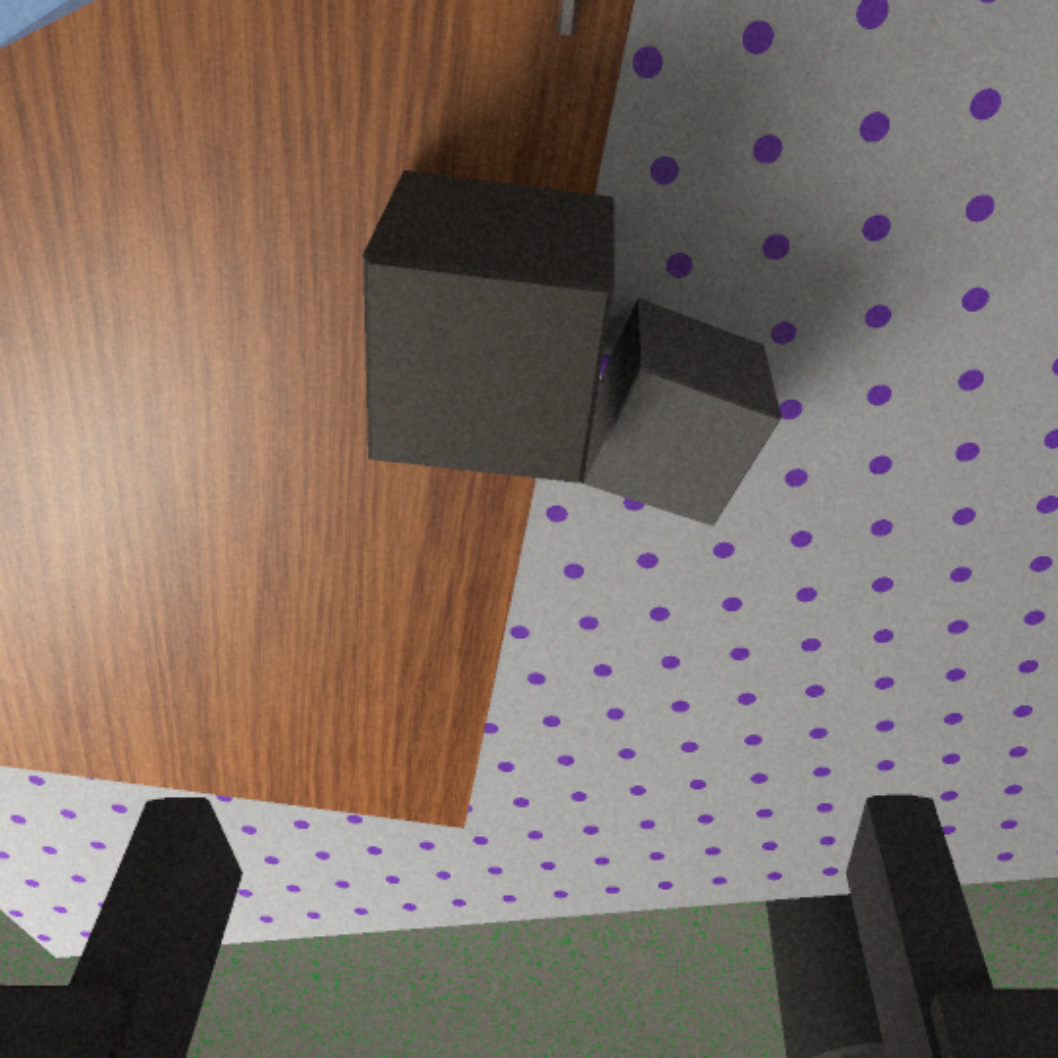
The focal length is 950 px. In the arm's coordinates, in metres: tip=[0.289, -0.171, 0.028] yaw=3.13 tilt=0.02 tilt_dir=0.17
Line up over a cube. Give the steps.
Cube: at (680, 414)
Going straight down, the gripper lands at: (563, 452)
Error right in the picture: about 0.027 m
Error up in the picture: about 0.000 m
Picture right, in the arm's axes = (cos(yaw), sin(yaw)) = (cos(3.13), sin(3.13)) = (-1.000, 0.012)
Picture up, in the arm's axes = (-sin(yaw), cos(yaw)) = (-0.012, -1.000)
Move = error right * picture right + error up * picture up = 0.027 * (-1.000, 0.012) + 0.000 * (-0.012, -1.000) = (-0.027, 0.000) m
New position = tip + move = (0.289, -0.171) + (-0.027, 0.000) = (0.262, -0.171) m
Distance to move = sqrt((-0.027)^2 + 0.000^2) = 0.027 m
Lined up to begin with (within 0.02 m)? 0.027 >= 0.02, so no
